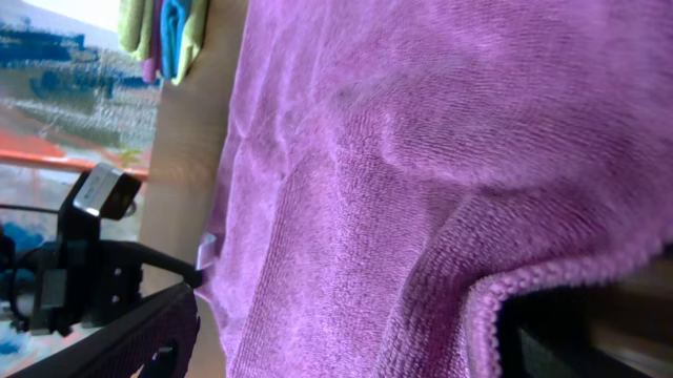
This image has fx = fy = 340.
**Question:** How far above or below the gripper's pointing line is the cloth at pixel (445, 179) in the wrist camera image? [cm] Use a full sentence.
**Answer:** In the wrist view, the vertical jog that puts the tool tip in line with the cloth at pixel (445, 179) is 3.1 cm up.

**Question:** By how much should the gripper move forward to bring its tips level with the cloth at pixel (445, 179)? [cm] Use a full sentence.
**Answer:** In the gripper's forward direction, the gap from the tips to the cloth at pixel (445, 179) measures 2.3 cm.

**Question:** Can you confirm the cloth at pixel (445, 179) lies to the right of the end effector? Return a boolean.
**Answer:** true

